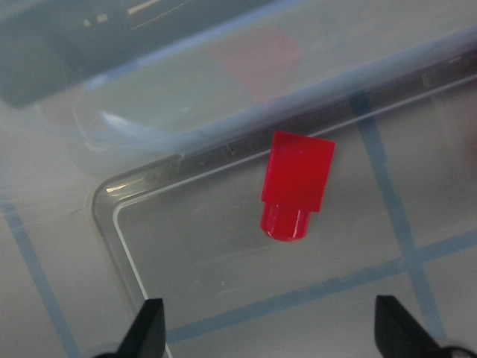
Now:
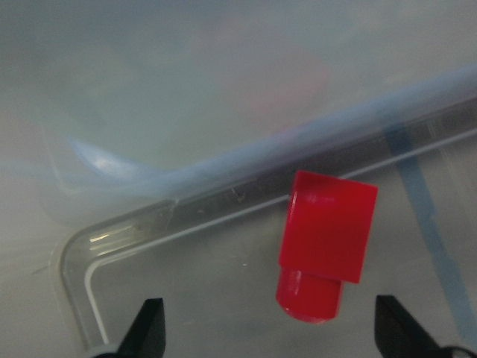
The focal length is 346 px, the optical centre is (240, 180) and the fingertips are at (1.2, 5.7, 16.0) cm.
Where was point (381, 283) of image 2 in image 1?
[341, 216]
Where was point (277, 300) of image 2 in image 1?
[261, 226]
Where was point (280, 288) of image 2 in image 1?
[263, 217]
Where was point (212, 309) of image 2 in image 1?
[212, 237]
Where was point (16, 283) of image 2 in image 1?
[58, 221]
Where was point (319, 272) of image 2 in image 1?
[291, 205]
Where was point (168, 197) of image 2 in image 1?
[176, 152]
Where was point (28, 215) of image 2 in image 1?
[64, 168]
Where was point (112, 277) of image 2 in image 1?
[134, 214]
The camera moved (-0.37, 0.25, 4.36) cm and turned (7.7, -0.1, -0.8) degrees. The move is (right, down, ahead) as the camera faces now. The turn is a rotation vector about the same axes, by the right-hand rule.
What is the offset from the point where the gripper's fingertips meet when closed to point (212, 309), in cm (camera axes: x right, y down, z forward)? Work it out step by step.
In image 1: (212, 237)
Lens distortion: small
With the camera's turn undone = (212, 237) rotated by (-7.7, 0.1, 0.8) degrees = (211, 286)
Shift in y = 286 - 309 = -23 px
Pixels from centre = 286 - 180 = 106 px
Depth = (focal length × move down - pixels from centre × move ahead) / shift = (346 × 0.25 - 106 × 4.36) / (-23) = (86.5 - 462.16) / (-23) = -375.66 / (-23) = 16.3 cm
Right of the camera = (x - centre x) × depth / focal length = (212 - 240) × 16.3 / 346 = -1.3 cm
Down from the camera = (y - centre y) × depth / focal length = (309 - 180) × 16.3 / 346 = 6.1 cm
From the fingertips = (right, down, depth) - fingertips = (-1.3, 6.1, 16.3) - (1.2, 5.7, 16.0) = (-2.5, 0.4, 0.3) cm
Between the fingers? maybe
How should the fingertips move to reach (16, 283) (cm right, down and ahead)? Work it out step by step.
In image 1: (58, 221)
Lens distortion: small
With the camera's turn undone = (58, 221) rotated by (-7.7, 0.1, 0.8) degrees = (53, 267)
Shift in x = 53 - 16 = 37 px
Pixels from centre = 53 - 240 = -187 px
Depth = (focal length × move right - pixels from centre × move ahead) / shift = (346 × (-0.37) - (-187) × 4.36) / 37 = (-128.02 - (-815.32)) / 37 = 687.3 / 37 = 18.6 cm
Right of the camera = (x - centre x) × depth / focal length = (16 - 240) × 18.6 / 346 = -12.0 cm
Down from the camera = (y - centre y) × depth / focal length = (283 - 180) × 18.6 / 346 = 5.5 cm
From the fingertips = (right, down, depth) - fingertips = (-12.0, 5.5, 18.6) - (1.2, 5.7, 16.0) = (-13.2, -0.2, 2.6) cm
Between the fingers? no
